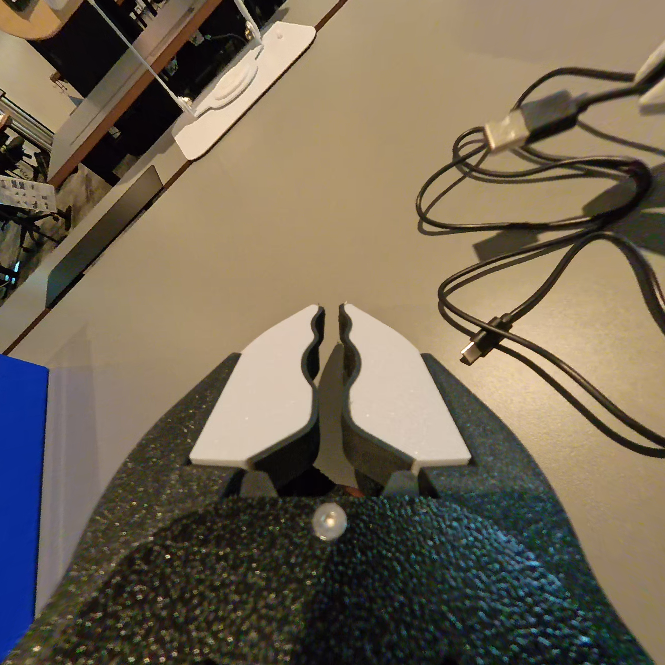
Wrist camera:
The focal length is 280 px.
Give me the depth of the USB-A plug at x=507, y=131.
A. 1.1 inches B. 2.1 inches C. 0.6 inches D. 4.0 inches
D. 4.0 inches
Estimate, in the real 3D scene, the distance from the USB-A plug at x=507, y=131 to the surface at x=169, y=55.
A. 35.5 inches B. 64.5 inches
B. 64.5 inches
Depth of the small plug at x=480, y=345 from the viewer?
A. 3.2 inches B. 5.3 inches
B. 5.3 inches
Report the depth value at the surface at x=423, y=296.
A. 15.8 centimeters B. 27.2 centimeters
A. 15.8 centimeters
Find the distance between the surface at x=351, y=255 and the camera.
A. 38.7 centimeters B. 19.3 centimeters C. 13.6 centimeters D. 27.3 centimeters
B. 19.3 centimeters
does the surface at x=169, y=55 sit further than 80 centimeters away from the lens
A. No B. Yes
B. Yes
